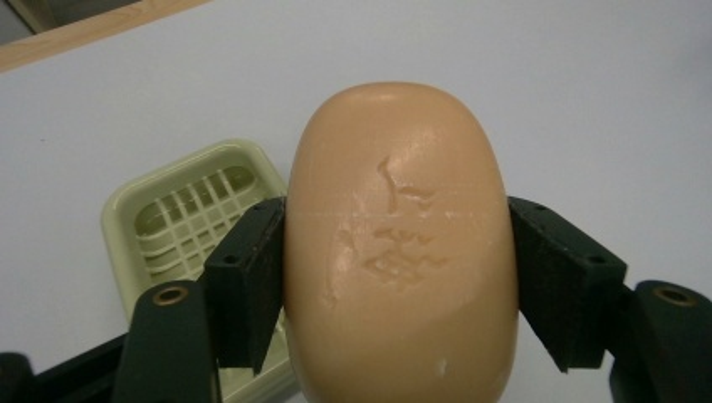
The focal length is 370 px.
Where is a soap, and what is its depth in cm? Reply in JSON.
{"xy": [402, 271], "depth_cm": 7.1}
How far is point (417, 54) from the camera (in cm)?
28.0
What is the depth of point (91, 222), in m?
0.209
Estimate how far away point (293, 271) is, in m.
0.077
